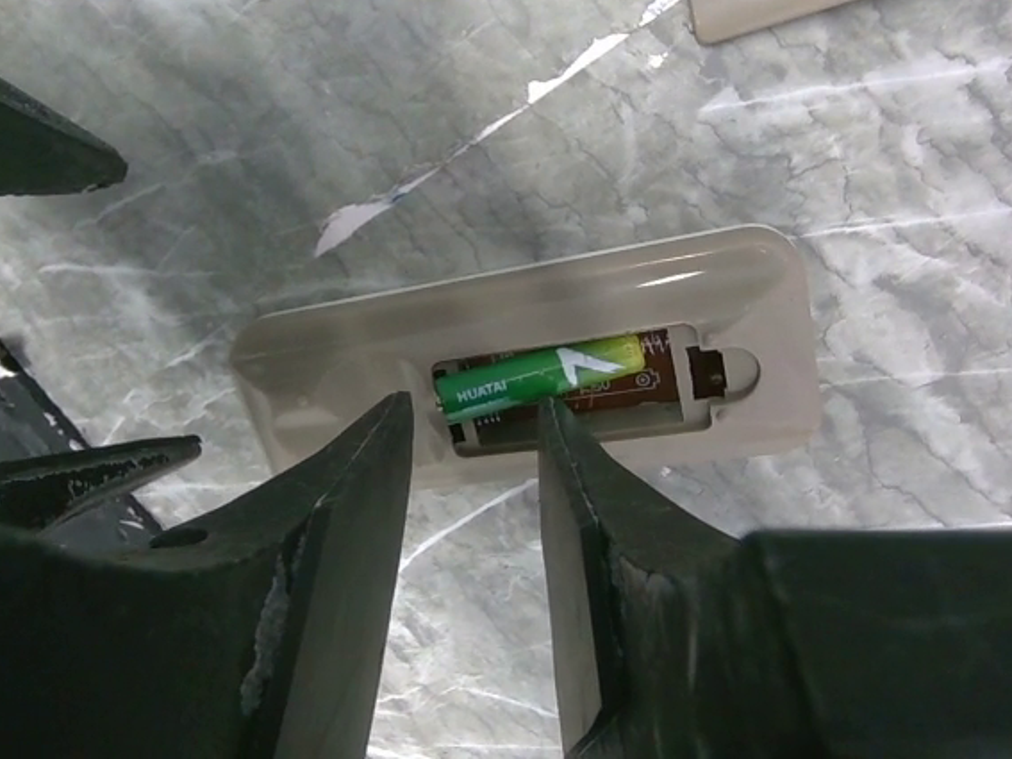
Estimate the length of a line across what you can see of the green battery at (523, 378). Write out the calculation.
Real size ≈ 4.3 cm
Opposite edges: (440, 401), (642, 347)
Size in pixels = √((642 − 440)² + (401 − 347)²) = 209 px
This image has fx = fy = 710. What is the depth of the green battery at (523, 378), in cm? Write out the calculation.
Depth = focal length × real size / size in pixels = 710 × 4.3 / 209 = 14.6 cm
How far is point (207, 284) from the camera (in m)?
0.182
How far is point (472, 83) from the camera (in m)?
0.150
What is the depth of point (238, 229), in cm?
17.5
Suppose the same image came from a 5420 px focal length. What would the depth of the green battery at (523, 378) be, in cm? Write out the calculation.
Depth = focal length × real size / size in pixels = 5420 × 4.3 / 209 = 111.5 cm
